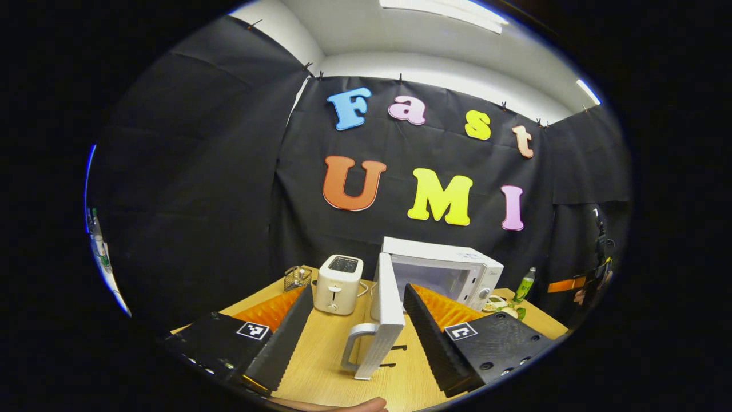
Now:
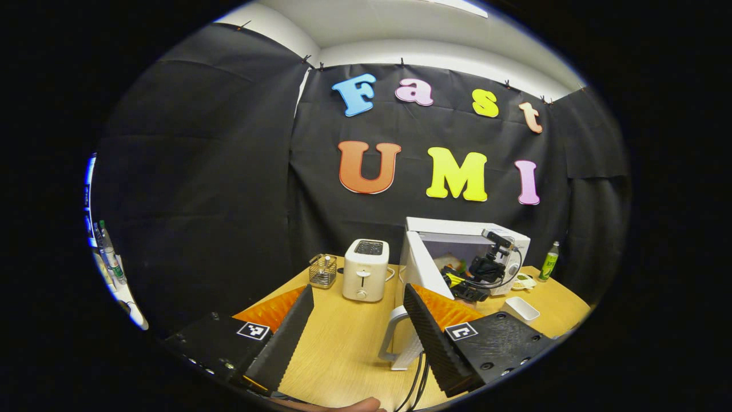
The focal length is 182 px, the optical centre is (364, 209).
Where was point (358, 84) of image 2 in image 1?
[353, 98]
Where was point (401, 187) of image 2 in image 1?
[383, 206]
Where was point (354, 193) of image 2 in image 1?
[336, 209]
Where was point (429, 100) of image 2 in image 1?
[421, 120]
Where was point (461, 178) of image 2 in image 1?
[444, 201]
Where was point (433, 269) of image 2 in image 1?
[393, 297]
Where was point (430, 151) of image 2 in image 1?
[415, 172]
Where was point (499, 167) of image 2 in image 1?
[484, 192]
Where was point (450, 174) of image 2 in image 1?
[434, 197]
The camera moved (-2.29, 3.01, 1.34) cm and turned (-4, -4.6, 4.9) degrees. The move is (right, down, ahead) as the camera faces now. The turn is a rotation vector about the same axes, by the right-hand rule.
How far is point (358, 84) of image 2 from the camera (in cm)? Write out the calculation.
Same point in image 1: (353, 98)
Lens distortion: too large to triangulate
Depth ≈ 88.6 cm
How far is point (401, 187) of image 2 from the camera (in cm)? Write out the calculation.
Same point in image 1: (383, 206)
Lens distortion: small
Without the rotation = (383, 206) rotated by (4, 4.6, -4.9) degrees = (397, 191)
Disparity in x = 397 - 401 = -4 px, too small to triangulate
Depth ≈ 89.9 cm
